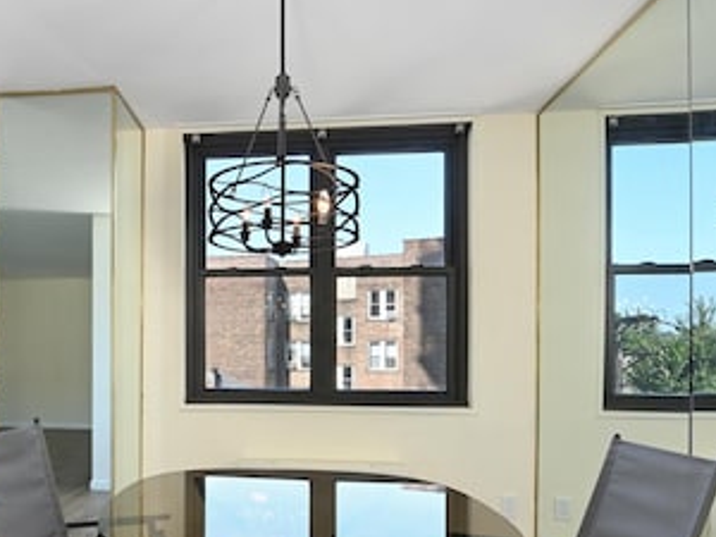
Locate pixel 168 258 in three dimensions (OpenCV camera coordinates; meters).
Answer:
(-1.11, -0.06, 3.41)

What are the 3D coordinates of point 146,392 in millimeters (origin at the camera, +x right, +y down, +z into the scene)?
(-1214, 712, 3255)

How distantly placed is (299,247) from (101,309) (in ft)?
4.82

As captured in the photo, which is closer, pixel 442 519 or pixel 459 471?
pixel 442 519

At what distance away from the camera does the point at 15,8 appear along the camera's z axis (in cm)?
224

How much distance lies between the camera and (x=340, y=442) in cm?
338

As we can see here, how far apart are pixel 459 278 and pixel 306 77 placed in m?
1.40

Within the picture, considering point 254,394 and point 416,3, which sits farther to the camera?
point 254,394

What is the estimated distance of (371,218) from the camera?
3.74 metres

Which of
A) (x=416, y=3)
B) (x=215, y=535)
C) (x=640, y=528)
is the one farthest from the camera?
(x=416, y=3)

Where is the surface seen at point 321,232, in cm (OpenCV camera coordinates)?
(-17, -13, 251)

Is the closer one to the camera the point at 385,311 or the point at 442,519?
the point at 442,519

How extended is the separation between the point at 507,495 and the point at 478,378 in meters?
0.65

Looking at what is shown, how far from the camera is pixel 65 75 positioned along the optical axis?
2802 millimetres

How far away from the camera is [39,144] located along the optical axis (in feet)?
9.53

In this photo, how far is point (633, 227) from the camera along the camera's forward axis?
309 centimetres

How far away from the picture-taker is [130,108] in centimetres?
319

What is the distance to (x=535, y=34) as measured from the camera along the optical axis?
2.93 meters

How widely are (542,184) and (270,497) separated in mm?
2352

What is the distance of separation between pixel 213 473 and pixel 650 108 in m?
2.34

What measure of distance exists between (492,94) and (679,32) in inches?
34.8

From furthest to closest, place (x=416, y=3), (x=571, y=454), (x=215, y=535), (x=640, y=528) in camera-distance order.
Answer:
1. (x=571, y=454)
2. (x=416, y=3)
3. (x=640, y=528)
4. (x=215, y=535)

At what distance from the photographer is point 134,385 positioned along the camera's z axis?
3.10 meters
